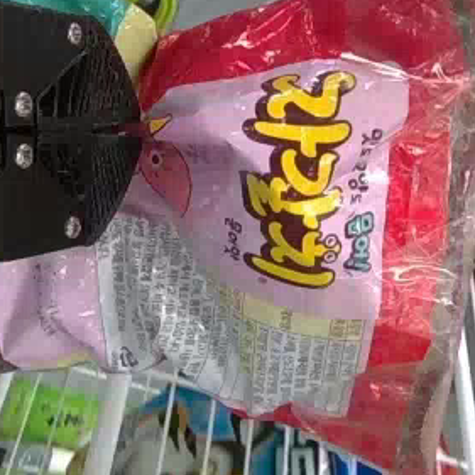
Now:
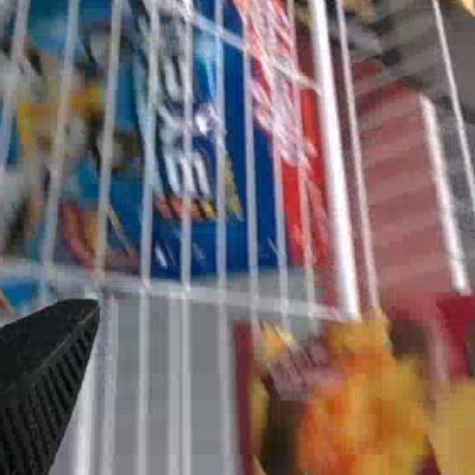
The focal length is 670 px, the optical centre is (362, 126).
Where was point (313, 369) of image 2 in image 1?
out of view
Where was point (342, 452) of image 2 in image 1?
out of view
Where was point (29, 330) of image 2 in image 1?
on the gripper
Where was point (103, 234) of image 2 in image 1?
out of view
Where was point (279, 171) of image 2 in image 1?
out of view
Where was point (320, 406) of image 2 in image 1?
out of view
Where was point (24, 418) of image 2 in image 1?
on the gripper
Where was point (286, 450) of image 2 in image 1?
out of view
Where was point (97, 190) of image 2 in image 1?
out of view
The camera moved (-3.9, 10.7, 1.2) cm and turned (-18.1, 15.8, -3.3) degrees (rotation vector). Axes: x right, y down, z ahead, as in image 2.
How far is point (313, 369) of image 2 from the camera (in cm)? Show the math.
In image 1: out of view, so can't triangulate
Depth ≈ 31.8 cm
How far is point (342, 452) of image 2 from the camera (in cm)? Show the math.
In image 1: out of view, so can't triangulate
Depth ≈ 29.4 cm
